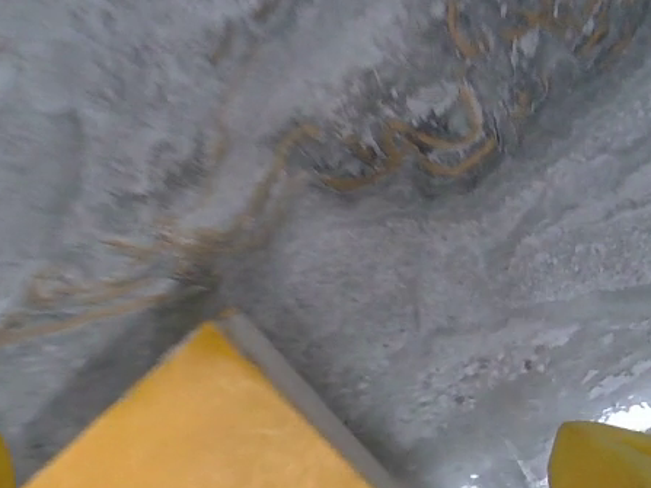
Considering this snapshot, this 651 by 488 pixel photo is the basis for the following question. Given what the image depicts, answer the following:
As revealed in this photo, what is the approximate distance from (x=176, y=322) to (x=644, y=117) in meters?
0.114

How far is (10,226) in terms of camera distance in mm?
137

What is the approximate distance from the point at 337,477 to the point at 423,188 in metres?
0.065

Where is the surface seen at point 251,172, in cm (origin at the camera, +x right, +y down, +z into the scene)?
(-1.7, -1.7, 13.2)

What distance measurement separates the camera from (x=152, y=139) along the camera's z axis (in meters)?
0.133

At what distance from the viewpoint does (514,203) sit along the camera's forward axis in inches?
5.08

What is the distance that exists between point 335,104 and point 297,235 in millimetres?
31

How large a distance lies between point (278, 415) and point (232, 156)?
59 millimetres

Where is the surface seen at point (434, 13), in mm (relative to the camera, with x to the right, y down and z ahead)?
(24, -51, 127)

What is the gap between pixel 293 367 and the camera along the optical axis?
0.446 feet

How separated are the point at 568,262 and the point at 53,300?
0.123 m

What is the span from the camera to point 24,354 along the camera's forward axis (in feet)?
0.460

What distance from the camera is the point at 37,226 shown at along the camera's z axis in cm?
13.7

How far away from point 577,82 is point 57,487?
14.5cm

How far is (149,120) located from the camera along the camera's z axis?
0.133 m

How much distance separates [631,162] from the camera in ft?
0.416

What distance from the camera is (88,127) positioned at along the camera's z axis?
0.439ft

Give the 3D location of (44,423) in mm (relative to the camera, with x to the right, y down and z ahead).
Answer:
(-73, 47, 141)
